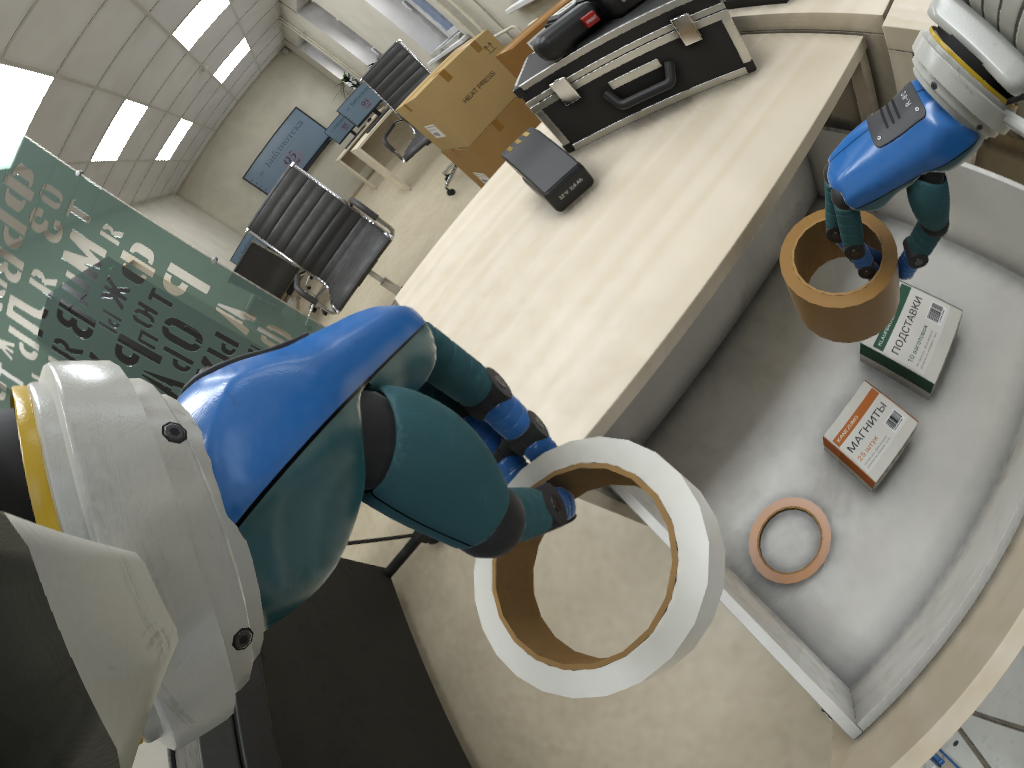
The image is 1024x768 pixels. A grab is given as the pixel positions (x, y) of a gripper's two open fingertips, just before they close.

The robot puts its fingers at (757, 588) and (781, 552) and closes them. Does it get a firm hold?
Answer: No

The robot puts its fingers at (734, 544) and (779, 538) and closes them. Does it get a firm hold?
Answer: Yes

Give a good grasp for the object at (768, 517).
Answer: [[804, 527], [830, 504]]

